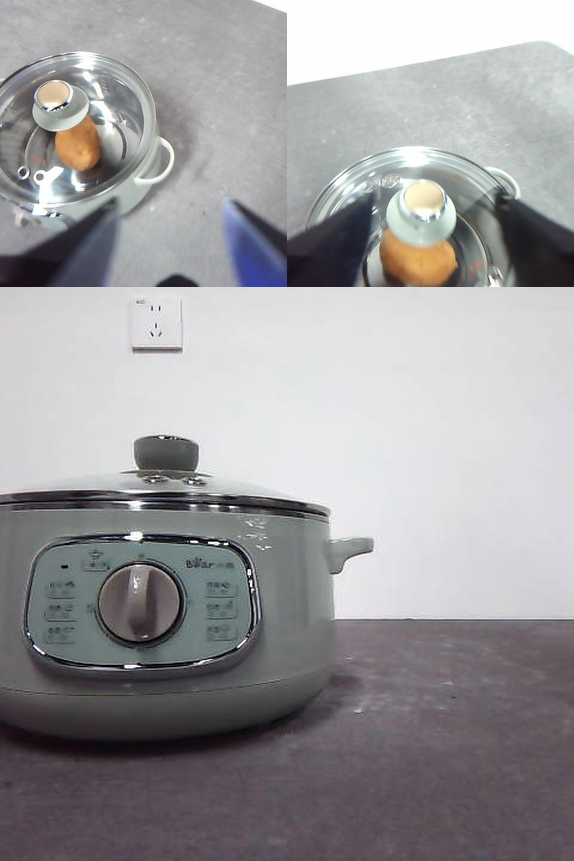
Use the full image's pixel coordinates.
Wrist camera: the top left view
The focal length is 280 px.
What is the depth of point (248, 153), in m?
0.51
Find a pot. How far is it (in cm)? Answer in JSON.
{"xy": [156, 165], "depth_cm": 39.5}
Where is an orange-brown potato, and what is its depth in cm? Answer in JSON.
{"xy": [79, 145], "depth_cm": 40.4}
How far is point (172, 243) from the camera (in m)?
0.45
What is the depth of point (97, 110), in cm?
48.3
